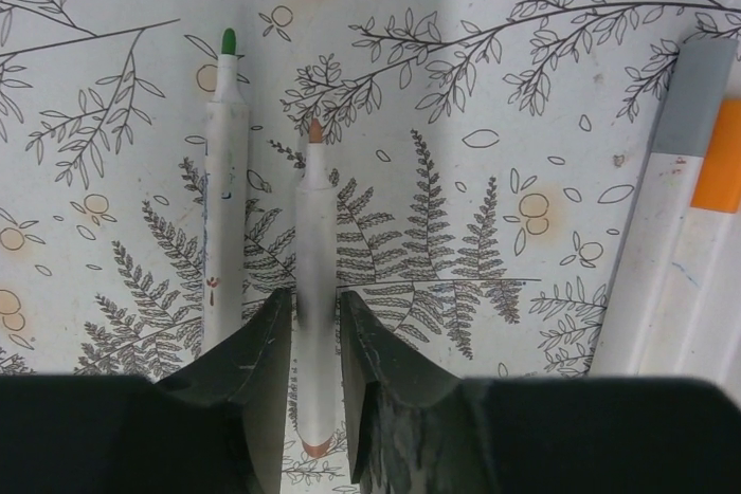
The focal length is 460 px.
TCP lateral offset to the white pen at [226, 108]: 25 mm to the left
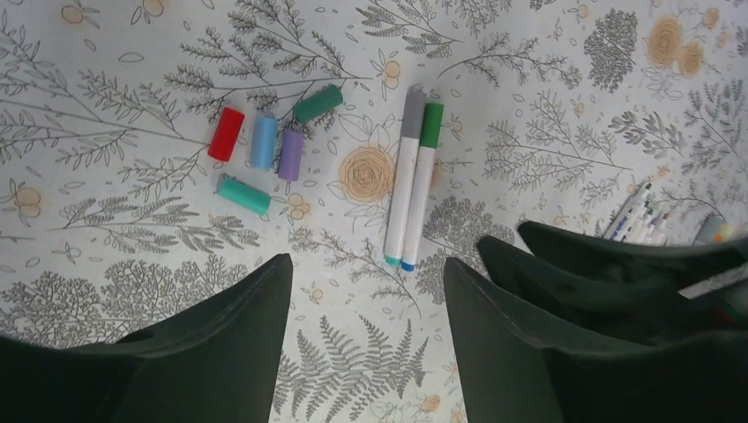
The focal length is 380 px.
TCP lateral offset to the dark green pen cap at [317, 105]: 33 mm to the left
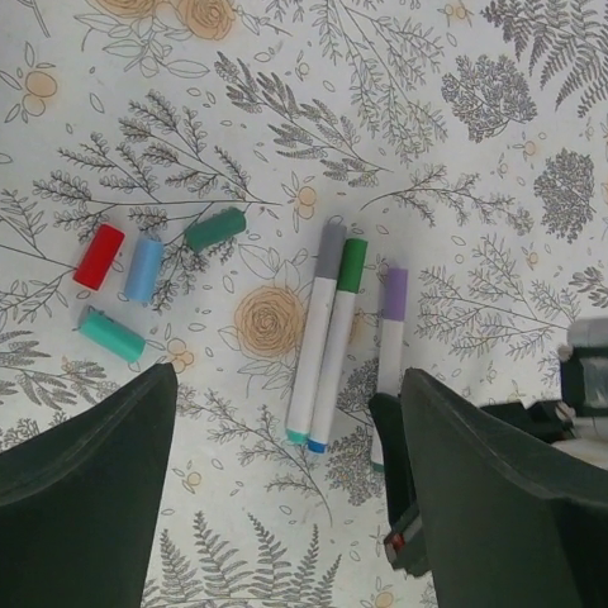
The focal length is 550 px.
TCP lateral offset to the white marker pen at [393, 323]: 56 mm to the right
